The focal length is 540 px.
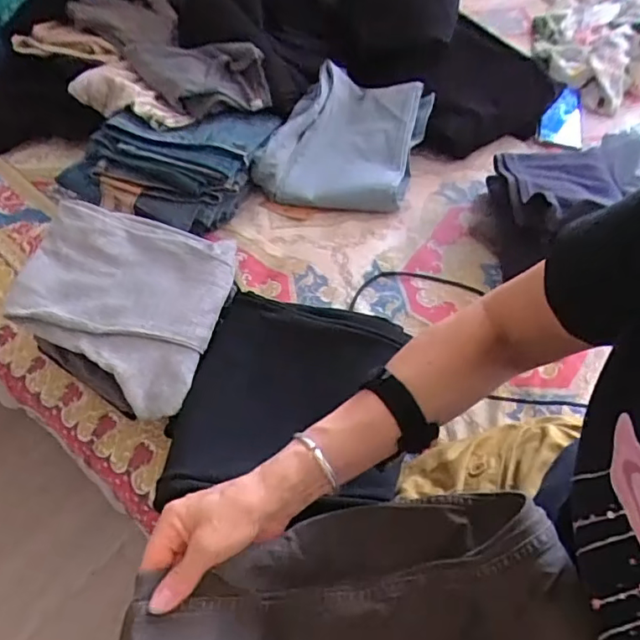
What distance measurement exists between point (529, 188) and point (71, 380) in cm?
65.0

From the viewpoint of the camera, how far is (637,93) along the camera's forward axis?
919 mm

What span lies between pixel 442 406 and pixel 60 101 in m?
1.06

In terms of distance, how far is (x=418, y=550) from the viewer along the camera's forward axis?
451mm

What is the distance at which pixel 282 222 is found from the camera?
840mm

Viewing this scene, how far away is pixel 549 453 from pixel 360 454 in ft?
0.64

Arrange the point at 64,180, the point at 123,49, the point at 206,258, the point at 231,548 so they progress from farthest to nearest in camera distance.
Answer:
1. the point at 123,49
2. the point at 64,180
3. the point at 206,258
4. the point at 231,548

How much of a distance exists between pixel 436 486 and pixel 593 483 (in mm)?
246

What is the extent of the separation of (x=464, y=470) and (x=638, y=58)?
2.681 ft

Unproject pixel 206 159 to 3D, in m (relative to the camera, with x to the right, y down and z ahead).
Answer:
(-0.168, -0.238, 0.803)

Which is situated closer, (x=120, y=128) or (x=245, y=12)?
(x=120, y=128)

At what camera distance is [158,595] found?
0.37 meters

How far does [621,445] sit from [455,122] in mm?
698

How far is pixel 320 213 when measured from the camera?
2.778 feet

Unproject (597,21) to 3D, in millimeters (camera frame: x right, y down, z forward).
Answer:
(528, -568, 1032)

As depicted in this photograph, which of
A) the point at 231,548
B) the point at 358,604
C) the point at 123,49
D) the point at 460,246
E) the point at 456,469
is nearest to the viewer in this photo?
the point at 231,548

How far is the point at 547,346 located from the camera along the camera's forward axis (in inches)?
16.02

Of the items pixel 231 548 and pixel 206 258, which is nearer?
pixel 231 548

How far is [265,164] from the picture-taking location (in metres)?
0.83

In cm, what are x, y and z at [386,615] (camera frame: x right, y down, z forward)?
(5.2, 23.3, 42.7)

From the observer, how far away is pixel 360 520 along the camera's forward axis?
475mm

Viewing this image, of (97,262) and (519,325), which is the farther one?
(97,262)

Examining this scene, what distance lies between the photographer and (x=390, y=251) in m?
0.80
